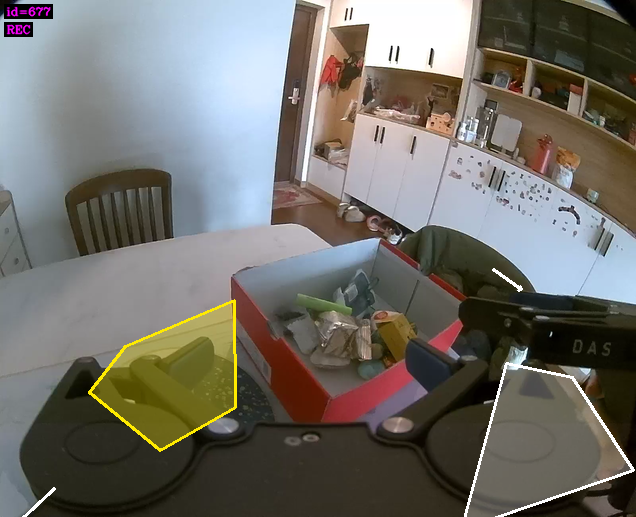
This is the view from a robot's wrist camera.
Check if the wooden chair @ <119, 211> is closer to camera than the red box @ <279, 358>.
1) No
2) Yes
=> 1)
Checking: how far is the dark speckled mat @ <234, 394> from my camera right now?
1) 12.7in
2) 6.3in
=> 1)
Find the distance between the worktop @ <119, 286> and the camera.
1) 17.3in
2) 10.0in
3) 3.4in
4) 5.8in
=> 1)
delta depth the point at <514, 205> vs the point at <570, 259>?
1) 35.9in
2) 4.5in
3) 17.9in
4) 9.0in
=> 4)
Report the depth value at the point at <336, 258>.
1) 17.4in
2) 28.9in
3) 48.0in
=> 1)
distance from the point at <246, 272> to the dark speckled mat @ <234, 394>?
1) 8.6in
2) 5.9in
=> 2)
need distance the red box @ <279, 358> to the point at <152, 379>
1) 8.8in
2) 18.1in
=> 1)
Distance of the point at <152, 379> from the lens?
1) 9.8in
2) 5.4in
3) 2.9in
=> 3)
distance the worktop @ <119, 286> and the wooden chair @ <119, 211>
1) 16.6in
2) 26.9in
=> 2)
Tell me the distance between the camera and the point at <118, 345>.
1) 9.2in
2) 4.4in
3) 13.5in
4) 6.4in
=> 3)
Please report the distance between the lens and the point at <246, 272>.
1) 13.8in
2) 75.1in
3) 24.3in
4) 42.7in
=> 1)
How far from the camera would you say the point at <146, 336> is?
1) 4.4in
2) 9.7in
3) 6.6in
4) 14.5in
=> 4)
